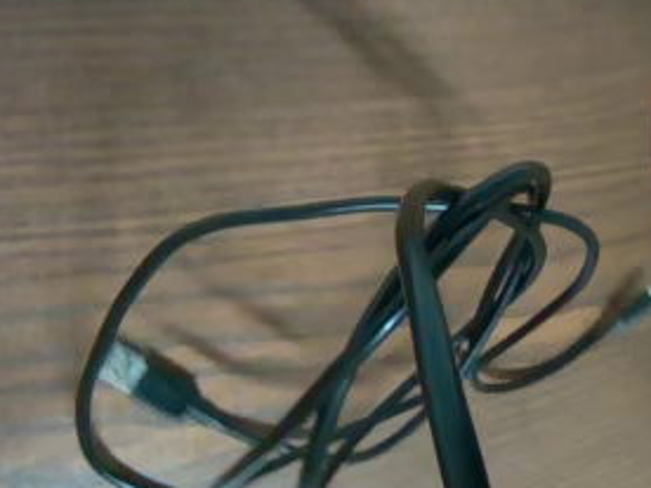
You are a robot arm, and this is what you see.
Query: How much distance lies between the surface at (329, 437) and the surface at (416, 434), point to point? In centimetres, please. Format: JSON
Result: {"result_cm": 3.8}
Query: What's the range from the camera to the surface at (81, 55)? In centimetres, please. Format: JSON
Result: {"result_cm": 30.6}
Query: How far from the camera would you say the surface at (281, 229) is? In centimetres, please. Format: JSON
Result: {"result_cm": 31.9}
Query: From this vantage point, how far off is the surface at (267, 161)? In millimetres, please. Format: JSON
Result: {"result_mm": 321}
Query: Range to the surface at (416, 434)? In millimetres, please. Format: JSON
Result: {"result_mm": 322}
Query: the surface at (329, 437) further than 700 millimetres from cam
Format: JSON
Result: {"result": false}
